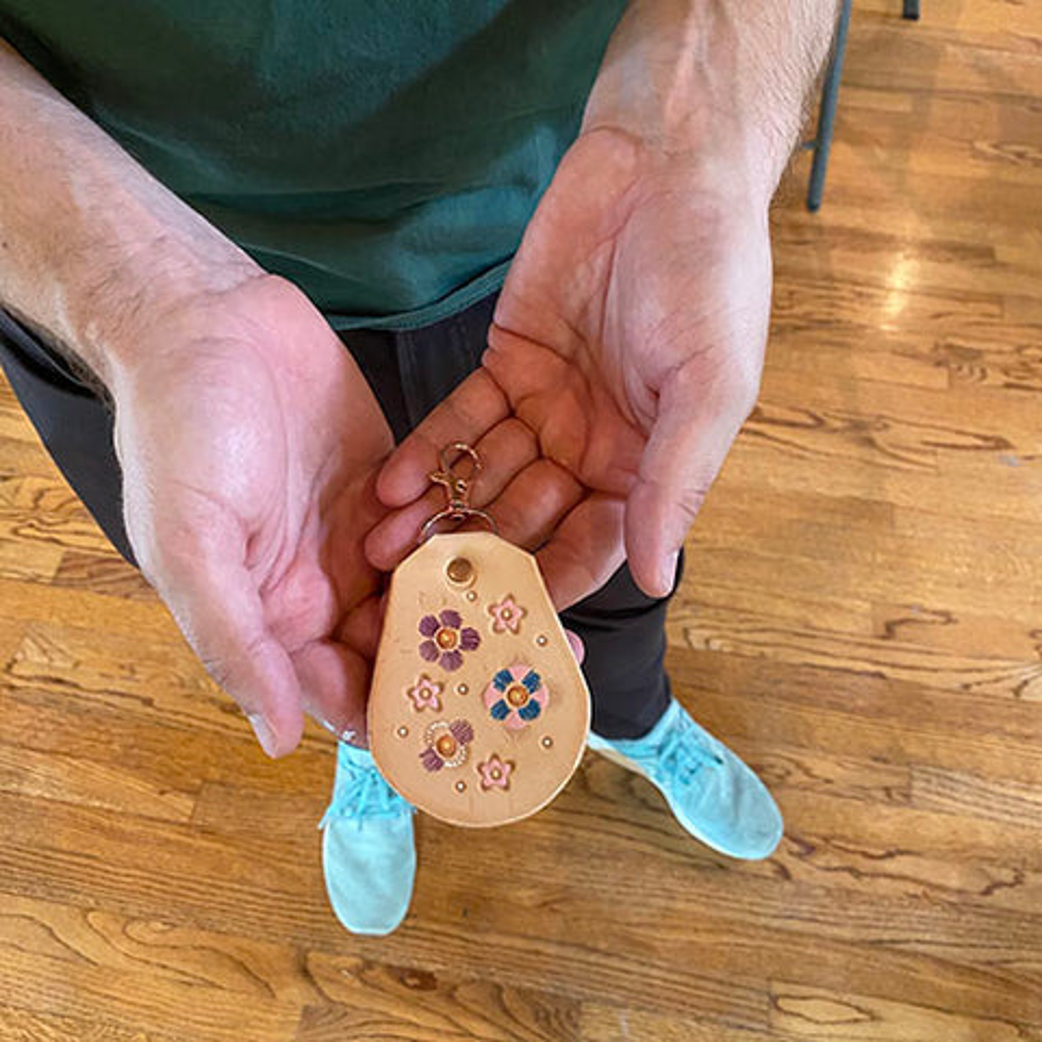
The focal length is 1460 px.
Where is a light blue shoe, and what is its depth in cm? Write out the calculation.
Position in the image: (702, 784)
Edges: (591, 732), (776, 845)
Size in pixels = sqrt((776 - 591)^2 + (845 - 732)^2) = 217 px
Real size ≈ 21.0 cm
Distance from the camera = focal length * real size / size in pixels = 1460 * 21.0 / 217 = 141.3 cm
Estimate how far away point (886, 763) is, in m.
1.469
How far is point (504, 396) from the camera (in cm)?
100.0
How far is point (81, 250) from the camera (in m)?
0.869
